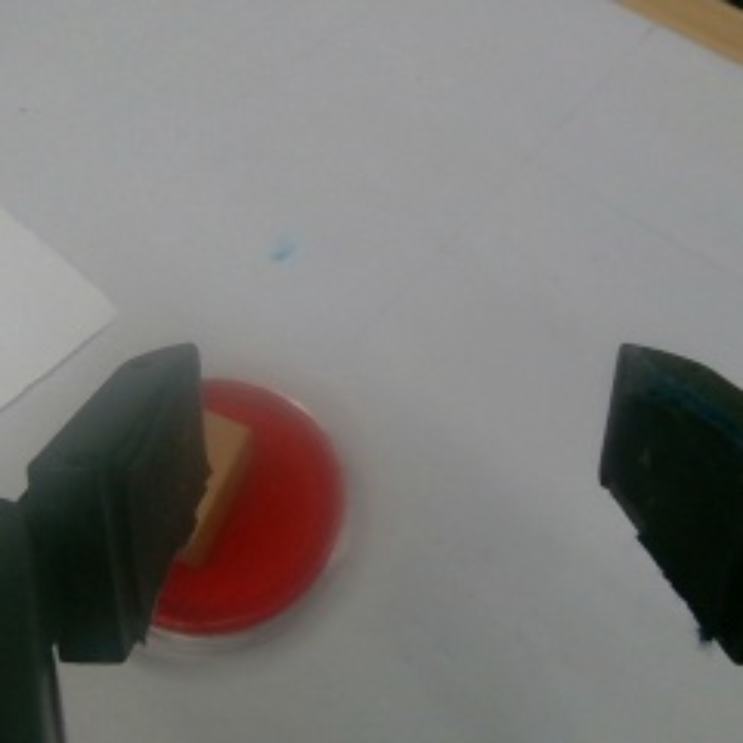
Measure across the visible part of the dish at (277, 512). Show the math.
Actual size ~ 7.2 cm
Edges: (233, 641), (286, 396)
Apparent size = sqrt((286 - 233)**2 + (641 - 396)**2) = 251 px
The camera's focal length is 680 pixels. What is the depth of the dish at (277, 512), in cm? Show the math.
Distance = focal length * actual size / apparent size = 680 * 7.2 / 251 = 19.5 cm
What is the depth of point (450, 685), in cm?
18.8
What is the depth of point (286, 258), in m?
0.259
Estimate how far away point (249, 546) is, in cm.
18.8
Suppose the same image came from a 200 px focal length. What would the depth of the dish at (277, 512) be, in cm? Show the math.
Distance = focal length * actual size / apparent size = 200 * 7.2 / 251 = 5.7 cm
